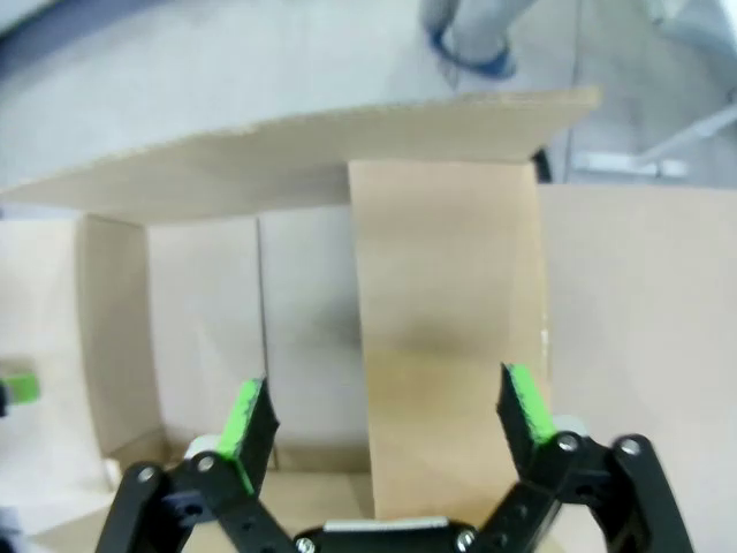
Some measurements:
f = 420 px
camera depth of the spot at pixel (x=652, y=216): 351 millimetres.
point-to-point distance the spot at pixel (x=113, y=51)–the spot at pixel (x=624, y=88): 2061 millimetres.
distance between the spot at pixel (x=303, y=95) and the spot at pixel (x=138, y=235): 1079 millimetres.
